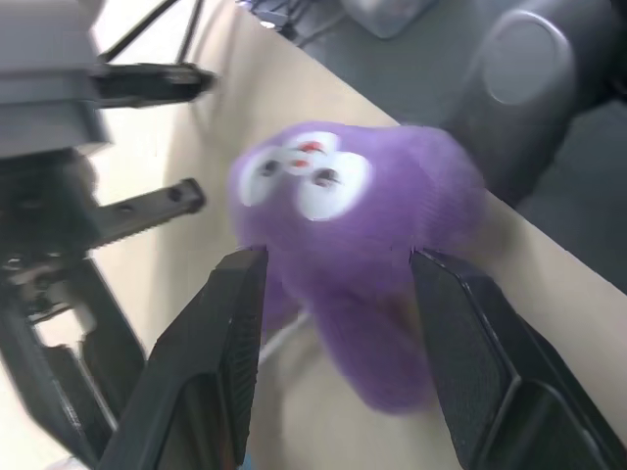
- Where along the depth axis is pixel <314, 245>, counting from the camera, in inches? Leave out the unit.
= 4.7
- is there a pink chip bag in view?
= No, there's no pink chip bag in view.
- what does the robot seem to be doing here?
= It looks like the gripper is lining up to pick up a purple plush toy.
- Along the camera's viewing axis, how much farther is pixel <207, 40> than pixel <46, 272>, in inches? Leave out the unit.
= 8.0
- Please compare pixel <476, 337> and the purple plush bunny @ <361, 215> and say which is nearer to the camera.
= pixel <476, 337>
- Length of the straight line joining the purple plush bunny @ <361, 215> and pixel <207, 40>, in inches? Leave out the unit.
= 10.9
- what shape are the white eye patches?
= Rounded ovals
